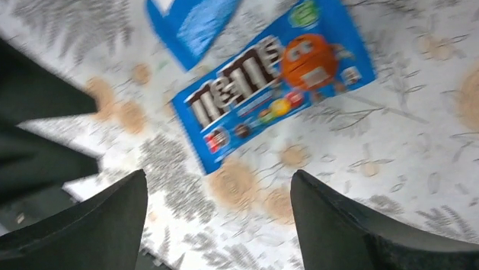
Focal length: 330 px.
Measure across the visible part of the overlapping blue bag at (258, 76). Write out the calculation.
True size: about 13.2 cm
Edges: (181, 121), (353, 23)
Apparent size = sqrt((353 - 181)^2 + (121 - 23)^2) = 198 px
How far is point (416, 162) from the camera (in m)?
0.190
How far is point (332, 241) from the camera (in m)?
0.094
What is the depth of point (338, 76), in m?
0.180
